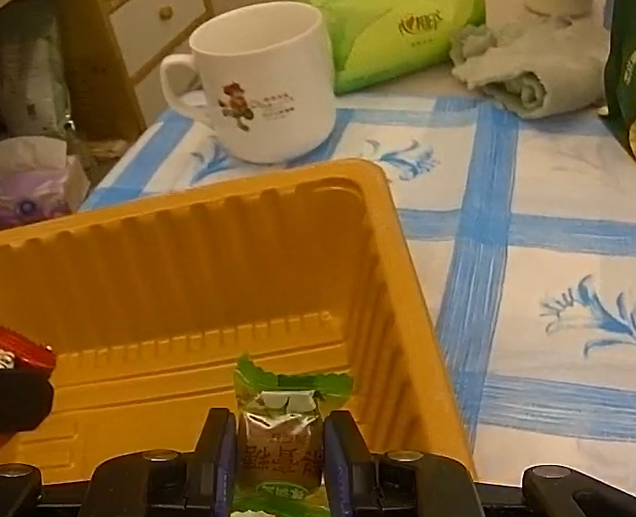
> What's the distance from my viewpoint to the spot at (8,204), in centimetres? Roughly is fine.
93
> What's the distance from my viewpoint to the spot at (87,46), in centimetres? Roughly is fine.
101
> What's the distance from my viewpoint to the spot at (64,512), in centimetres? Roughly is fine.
8
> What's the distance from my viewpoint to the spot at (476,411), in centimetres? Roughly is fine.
27
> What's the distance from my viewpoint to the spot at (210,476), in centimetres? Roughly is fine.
10
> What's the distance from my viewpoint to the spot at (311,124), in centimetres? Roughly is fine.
41
